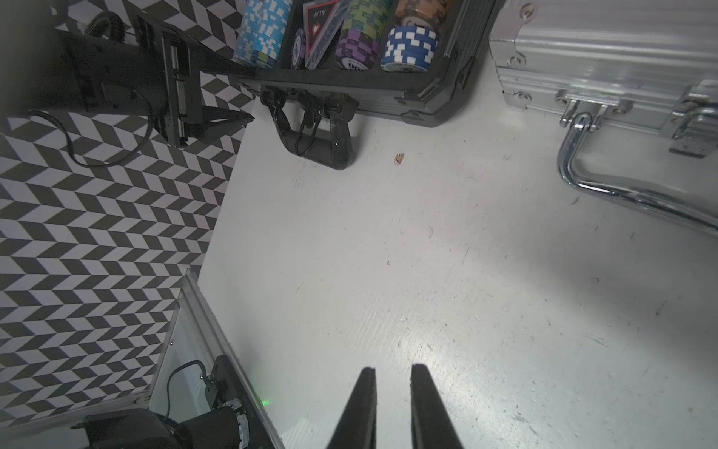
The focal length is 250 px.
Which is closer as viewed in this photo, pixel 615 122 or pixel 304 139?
pixel 615 122

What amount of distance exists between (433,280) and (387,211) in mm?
72

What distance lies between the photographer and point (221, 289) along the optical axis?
1.326ft

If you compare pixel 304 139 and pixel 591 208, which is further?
pixel 304 139

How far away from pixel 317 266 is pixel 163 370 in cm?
47.8

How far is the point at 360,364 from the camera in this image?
23.3 centimetres

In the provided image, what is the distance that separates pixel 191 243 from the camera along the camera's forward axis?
0.47 meters

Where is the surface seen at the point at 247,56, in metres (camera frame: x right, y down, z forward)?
(-0.132, -0.186, 0.310)

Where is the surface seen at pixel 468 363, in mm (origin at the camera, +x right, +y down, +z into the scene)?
(79, 93, 179)

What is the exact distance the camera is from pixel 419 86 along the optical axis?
0.17 meters

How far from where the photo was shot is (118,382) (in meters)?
0.51

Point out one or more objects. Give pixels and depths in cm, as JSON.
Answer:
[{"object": "shut silver case", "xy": [608, 48], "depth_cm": 11.0}]

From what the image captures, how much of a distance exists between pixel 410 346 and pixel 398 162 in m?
0.15

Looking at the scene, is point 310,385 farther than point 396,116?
Yes

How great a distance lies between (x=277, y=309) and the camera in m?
0.32

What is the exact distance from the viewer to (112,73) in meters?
0.23

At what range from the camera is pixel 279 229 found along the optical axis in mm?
335

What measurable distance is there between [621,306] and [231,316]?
1.376 feet
